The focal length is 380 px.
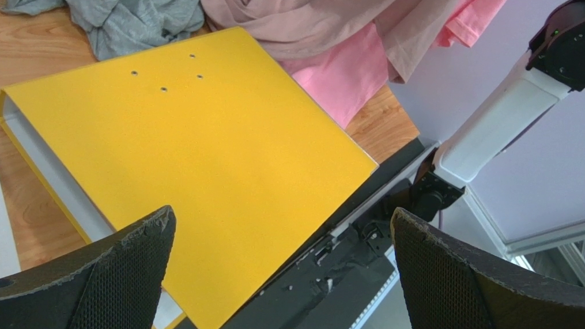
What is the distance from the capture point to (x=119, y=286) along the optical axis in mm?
96

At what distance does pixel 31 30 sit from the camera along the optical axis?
17.30 inches

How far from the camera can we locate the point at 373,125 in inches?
30.47

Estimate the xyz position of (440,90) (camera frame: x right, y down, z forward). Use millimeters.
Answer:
(335, -167, 853)

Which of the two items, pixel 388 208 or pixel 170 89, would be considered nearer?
pixel 170 89

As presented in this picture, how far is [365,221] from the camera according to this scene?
0.627 metres

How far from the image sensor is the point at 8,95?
0.340 metres

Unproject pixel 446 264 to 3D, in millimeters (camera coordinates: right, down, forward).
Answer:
(39, 26, 96)

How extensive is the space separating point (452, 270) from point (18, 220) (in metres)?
0.401

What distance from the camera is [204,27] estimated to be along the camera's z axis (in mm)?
600

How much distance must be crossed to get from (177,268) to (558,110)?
75.9 cm

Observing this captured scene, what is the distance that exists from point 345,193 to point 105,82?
0.950ft

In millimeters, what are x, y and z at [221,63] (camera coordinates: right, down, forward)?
(-91, -128, 474)

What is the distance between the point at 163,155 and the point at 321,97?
0.395 metres

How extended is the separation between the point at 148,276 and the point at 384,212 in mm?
575

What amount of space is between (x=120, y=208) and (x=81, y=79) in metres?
0.144

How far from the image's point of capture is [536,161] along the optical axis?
0.782 meters

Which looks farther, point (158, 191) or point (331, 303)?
point (331, 303)

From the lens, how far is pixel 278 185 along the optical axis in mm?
408

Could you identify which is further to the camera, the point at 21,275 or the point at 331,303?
the point at 331,303

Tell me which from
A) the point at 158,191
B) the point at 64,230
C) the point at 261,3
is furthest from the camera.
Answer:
the point at 261,3

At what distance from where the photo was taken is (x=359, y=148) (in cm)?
50.6

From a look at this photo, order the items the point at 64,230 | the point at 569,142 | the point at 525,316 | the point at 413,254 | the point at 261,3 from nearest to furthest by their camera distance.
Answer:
the point at 525,316 → the point at 413,254 → the point at 64,230 → the point at 261,3 → the point at 569,142
